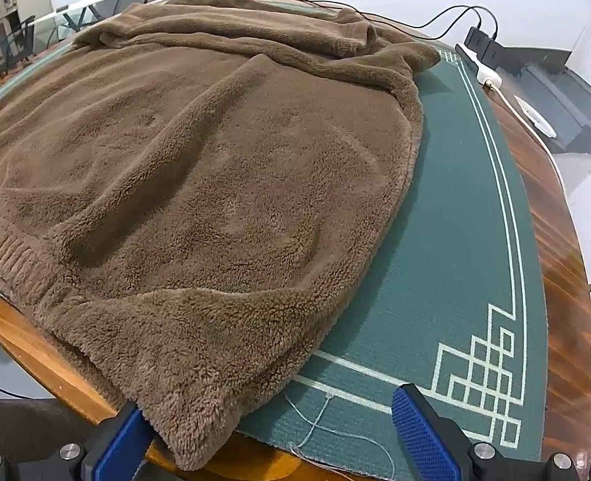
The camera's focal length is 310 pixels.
Would you say point [64, 178] lies more than 71 millimeters from where the camera is? True or false?
=> true
What is the depth value of point [412, 199]? (Unit: mm) Roughly is fine.
=> 205 millimeters
What's nearer the camera in this picture, point [249, 411] or point [354, 263]?
=> point [249, 411]
Distance, point [249, 411] to point [412, 199]? (Unit: mm) Roughly is fine.
=> 171 millimeters
How far off is point [29, 273] from whoever took this picture? (Unit: mm) Roughly is fine.
=> 107 millimeters
Is the camera more than 150 millimeters away from point [147, 298]? True or false?
=> false
Are the camera and point [159, 122] separated by more than 390 millimeters? True or false?
=> false
